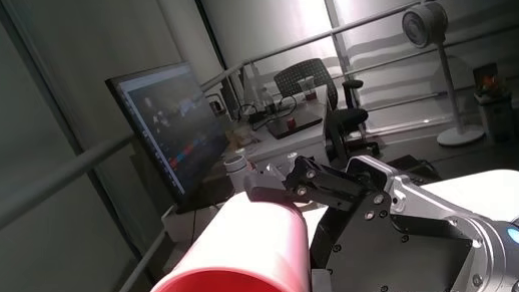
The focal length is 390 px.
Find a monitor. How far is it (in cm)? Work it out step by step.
Position in the image: (164, 129)
Opposite edges: (145, 71), (206, 175)
Size in pixels = sqrt((206 - 145)^2 + (175 - 71)^2) = 121 px
True size: about 36.7 cm
Distance from the camera = focal length * true size / size in pixels = 390 * 36.7 / 121 = 118.3 cm
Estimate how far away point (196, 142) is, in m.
1.320
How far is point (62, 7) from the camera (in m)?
1.474
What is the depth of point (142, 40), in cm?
211.5
